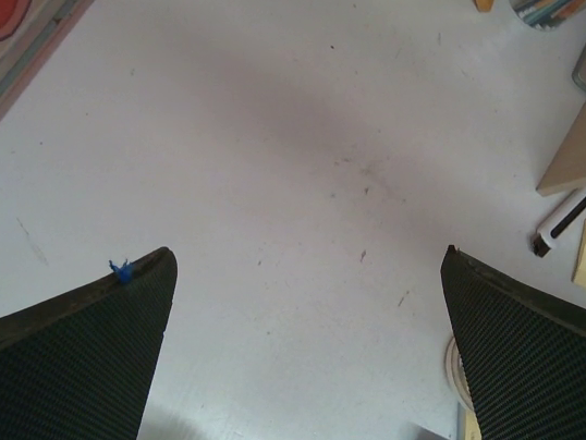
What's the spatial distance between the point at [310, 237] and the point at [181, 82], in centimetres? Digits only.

18.5

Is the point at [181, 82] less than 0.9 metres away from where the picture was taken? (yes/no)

yes

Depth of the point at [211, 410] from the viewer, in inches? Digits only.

14.0

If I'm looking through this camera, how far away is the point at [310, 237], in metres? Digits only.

0.393

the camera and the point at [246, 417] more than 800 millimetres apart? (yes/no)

no

